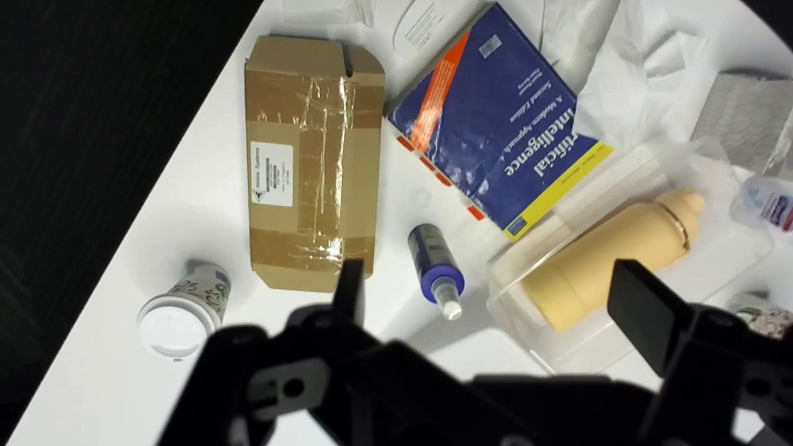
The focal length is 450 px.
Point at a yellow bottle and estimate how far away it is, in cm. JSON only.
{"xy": [648, 234], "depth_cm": 59.2}
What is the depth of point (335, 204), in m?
0.550
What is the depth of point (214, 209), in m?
0.597
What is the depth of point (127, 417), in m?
0.700
